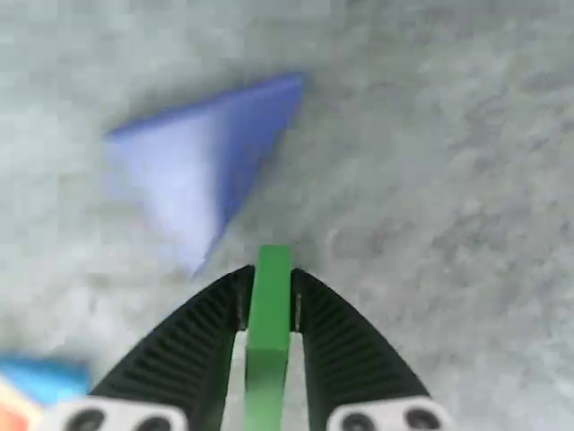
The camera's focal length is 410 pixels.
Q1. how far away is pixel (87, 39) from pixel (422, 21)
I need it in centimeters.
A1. The distance is about 7.5 centimeters.

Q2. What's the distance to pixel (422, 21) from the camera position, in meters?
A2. Around 0.088 meters.

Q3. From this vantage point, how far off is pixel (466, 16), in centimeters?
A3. Looks like 8.6 centimeters.

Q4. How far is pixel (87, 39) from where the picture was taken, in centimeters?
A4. 9.4 centimeters.

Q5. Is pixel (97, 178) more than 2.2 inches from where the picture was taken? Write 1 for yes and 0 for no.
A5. 1

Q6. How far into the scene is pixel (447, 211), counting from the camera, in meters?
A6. The depth is 0.115 meters.

